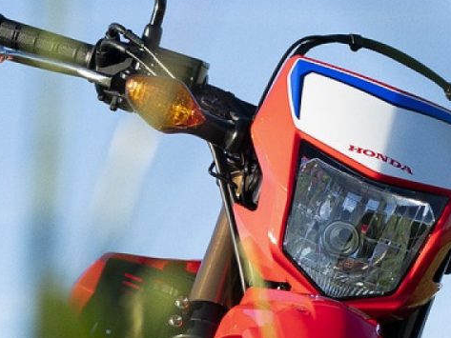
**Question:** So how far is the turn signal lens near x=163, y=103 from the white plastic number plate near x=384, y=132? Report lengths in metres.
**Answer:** The white plastic number plate near x=384, y=132 lies at a distance from the turn signal lens near x=163, y=103 of about 0.25 m.

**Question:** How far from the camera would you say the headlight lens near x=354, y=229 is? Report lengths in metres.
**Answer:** Seen from the camera, the headlight lens near x=354, y=229 lies at a depth of 2.44 m.

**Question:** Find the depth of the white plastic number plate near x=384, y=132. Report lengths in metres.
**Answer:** The depth of the white plastic number plate near x=384, y=132 is 2.43 m.

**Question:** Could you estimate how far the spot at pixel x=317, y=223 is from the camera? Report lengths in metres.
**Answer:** In camera coordinates, the spot at pixel x=317, y=223 has a depth of 2.45 m.

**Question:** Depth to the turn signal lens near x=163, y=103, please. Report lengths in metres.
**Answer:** Relative to the camera, the turn signal lens near x=163, y=103 sits at a depth of 2.48 m.

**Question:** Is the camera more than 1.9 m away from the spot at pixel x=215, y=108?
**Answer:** yes

